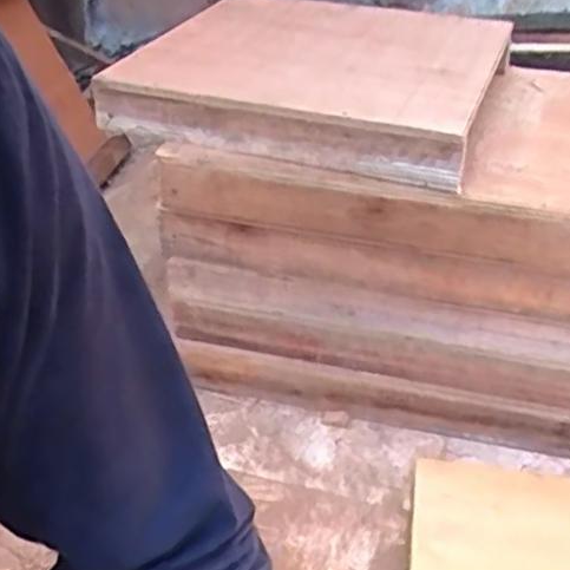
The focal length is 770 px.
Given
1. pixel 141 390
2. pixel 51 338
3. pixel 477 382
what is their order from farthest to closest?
pixel 477 382, pixel 141 390, pixel 51 338

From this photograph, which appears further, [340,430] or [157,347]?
[340,430]

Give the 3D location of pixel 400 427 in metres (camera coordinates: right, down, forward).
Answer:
(0.157, 0.194, 1.046)

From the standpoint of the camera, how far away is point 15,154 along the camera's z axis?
23.2 centimetres

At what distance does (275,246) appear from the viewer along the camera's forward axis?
0.944 metres

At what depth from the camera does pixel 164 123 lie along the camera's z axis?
0.923 m

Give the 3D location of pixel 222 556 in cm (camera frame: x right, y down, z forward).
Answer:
(-2.8, 12.1, 34.8)

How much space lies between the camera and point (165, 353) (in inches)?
13.06

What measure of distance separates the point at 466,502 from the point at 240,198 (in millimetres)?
434

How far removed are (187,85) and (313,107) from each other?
6.73 inches

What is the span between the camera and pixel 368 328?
0.982 metres

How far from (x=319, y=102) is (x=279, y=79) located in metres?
0.089

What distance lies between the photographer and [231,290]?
3.282 feet

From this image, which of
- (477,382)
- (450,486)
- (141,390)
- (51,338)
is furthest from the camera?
(477,382)

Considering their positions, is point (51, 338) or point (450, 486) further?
point (450, 486)

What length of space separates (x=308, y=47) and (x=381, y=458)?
55.3 centimetres

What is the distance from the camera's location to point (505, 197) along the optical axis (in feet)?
2.678

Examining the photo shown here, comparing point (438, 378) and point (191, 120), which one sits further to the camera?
point (438, 378)

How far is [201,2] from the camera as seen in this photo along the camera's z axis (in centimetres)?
228.9

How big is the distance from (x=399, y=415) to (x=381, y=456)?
5.9 cm

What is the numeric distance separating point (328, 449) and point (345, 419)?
51 millimetres

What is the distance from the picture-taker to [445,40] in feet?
3.448

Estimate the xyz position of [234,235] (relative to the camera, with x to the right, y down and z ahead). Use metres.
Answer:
(-0.062, -0.061, 0.948)
